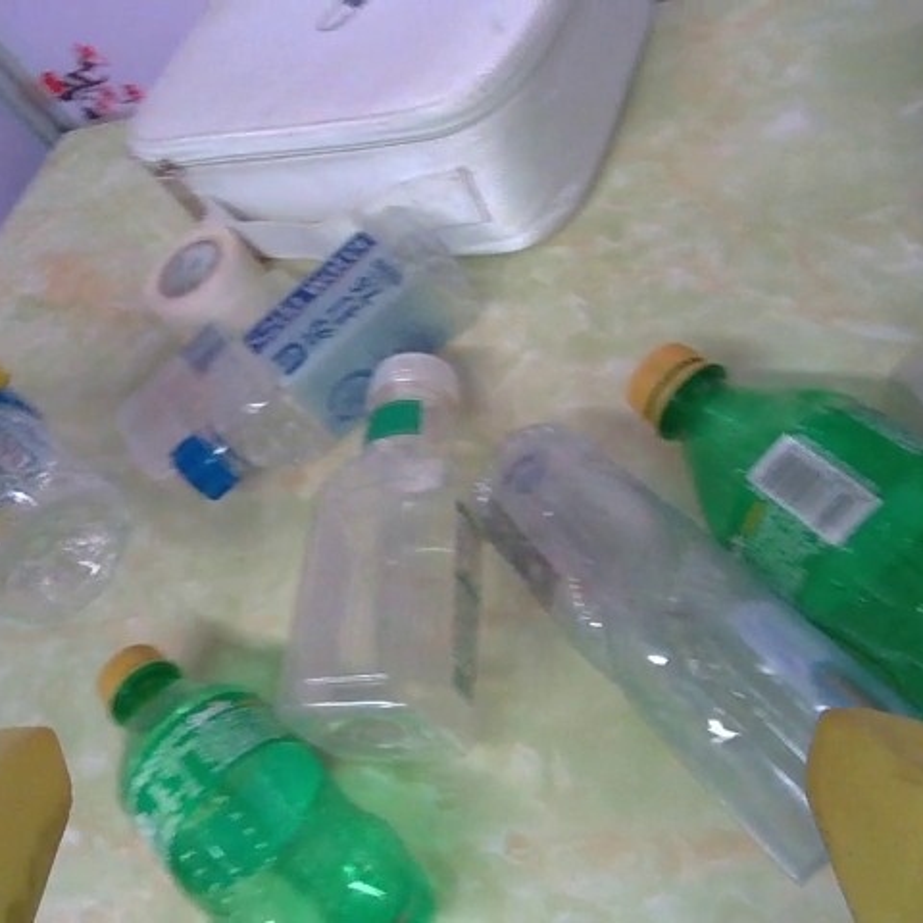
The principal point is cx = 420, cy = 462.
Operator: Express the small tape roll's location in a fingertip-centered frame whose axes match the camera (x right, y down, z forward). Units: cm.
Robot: (-11.9, -14.0, 32.8)
